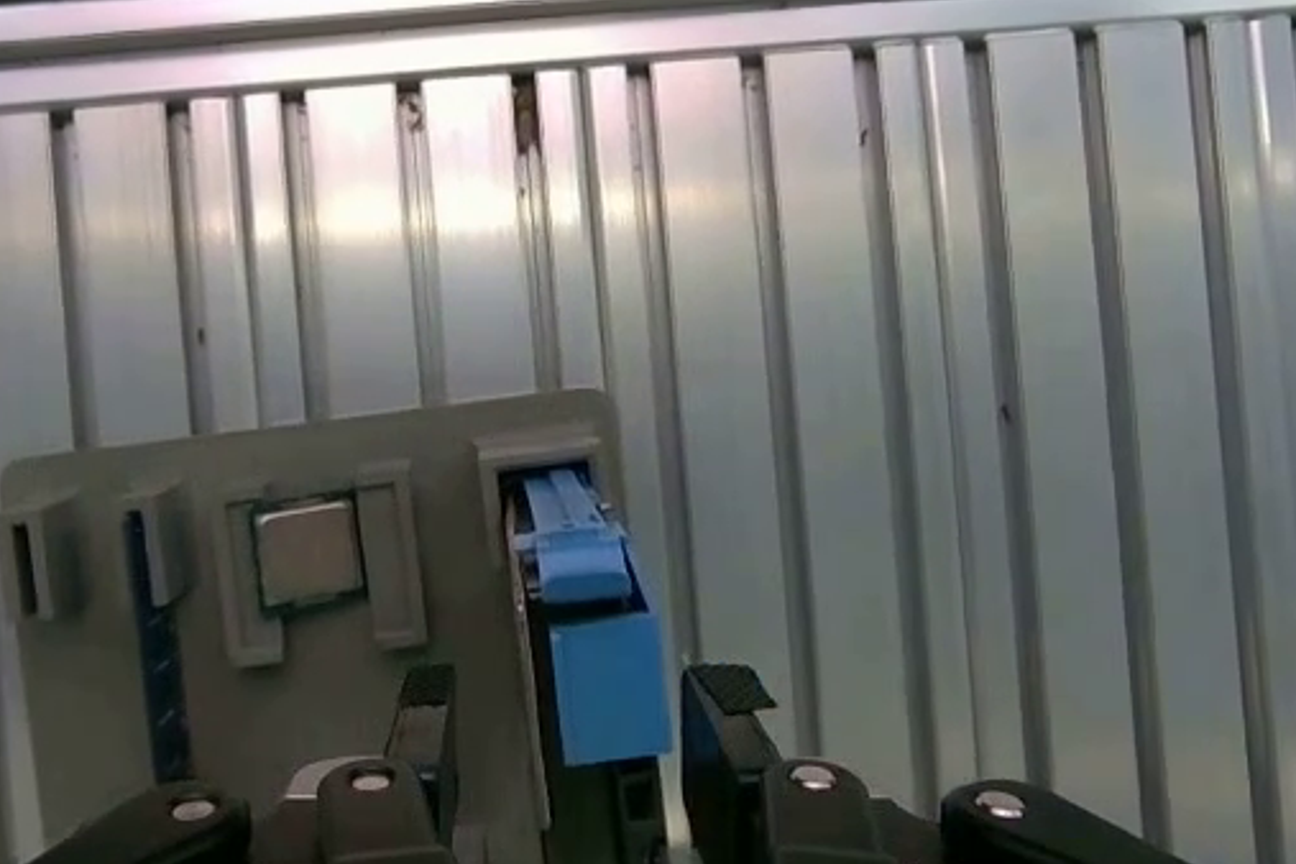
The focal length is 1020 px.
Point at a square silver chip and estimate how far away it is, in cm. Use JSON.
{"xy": [305, 555], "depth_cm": 32.9}
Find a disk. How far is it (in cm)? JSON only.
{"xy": [589, 640], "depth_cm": 18.9}
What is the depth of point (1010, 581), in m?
0.353
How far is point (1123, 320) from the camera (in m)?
0.357
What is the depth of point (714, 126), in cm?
35.4
